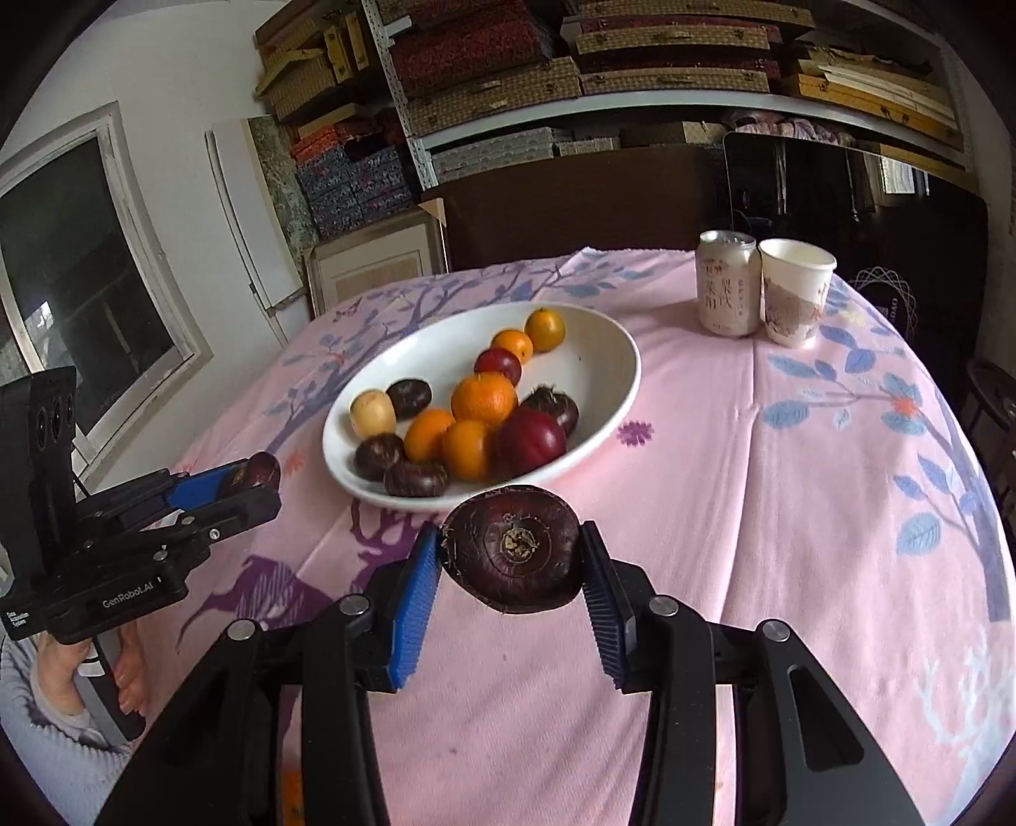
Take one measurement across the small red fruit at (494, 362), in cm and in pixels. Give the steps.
Real size: about 3.6 cm
Edges: (478, 357), (521, 371)
Apparent size = sqrt((521 - 478)^2 + (371 - 357)^2) = 45 px
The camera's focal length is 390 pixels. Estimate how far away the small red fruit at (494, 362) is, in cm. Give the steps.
Distance = focal length * real size / apparent size = 390 * 3.6 / 45 = 31.2 cm
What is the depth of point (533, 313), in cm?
34.2
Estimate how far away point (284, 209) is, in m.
1.22
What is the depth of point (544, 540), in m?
0.11
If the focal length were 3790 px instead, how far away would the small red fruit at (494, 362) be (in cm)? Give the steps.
Distance = focal length * real size / apparent size = 3790 * 3.6 / 45 = 303.2 cm
